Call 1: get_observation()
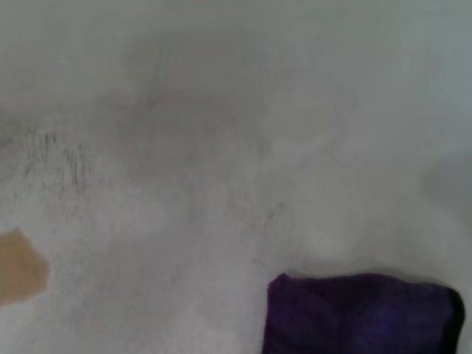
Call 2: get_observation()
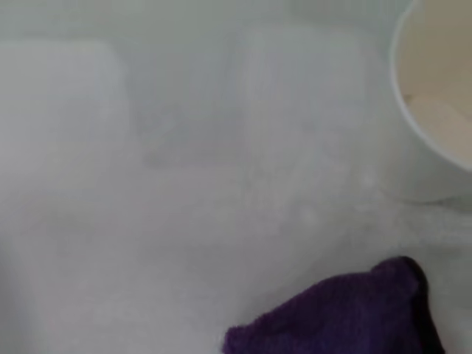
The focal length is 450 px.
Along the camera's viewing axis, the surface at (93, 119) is 26 cm out.
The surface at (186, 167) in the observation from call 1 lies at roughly 28 cm from the camera.
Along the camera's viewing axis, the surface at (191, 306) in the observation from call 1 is 26 cm out.
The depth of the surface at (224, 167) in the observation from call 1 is 28 cm.
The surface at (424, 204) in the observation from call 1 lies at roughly 27 cm from the camera.
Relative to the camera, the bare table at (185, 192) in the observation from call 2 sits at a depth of 25 cm.
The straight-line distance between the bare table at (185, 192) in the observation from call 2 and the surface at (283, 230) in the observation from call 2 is 6 cm.
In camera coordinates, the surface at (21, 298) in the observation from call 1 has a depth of 27 cm.
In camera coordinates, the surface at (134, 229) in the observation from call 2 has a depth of 24 cm.
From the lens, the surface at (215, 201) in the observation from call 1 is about 27 cm away.
